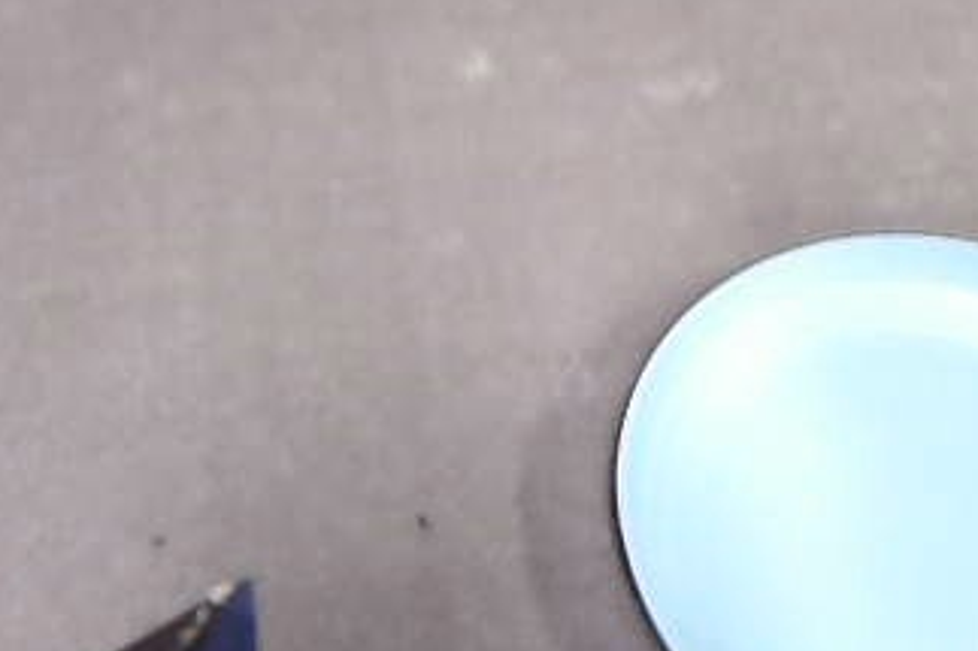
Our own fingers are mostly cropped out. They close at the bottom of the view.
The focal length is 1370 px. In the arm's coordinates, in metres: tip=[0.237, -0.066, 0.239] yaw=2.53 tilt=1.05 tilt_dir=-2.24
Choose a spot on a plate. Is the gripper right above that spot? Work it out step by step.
Plate: at (943, 516)
Spot straight below the gripper: below the image
Offset right in the image: about 0.116 m
Offset up in the image: about 0.160 m
Image right, in the arm's axes = (cos(yaw), sin(yaw)) = (cos(2.53), sin(2.53)) = (-0.819, 0.574)
Image up, in the arm's axes = (-sin(yaw), cos(yaw)) = (-0.574, -0.819)
Move = offset right * image right + offset up * image up = 0.116 * (-0.819, 0.574) + 0.160 * (-0.574, -0.819) = (-0.187, -0.064) m
Target = tip + move = (0.237, -0.066) + (-0.187, -0.064) = (0.050, -0.130) m
Length of the move = sqrt((-0.187)^2 + (-0.064)^2) = 0.198 m
Lined up (within 0.02 m)? 0.198 >= 0.02, so no
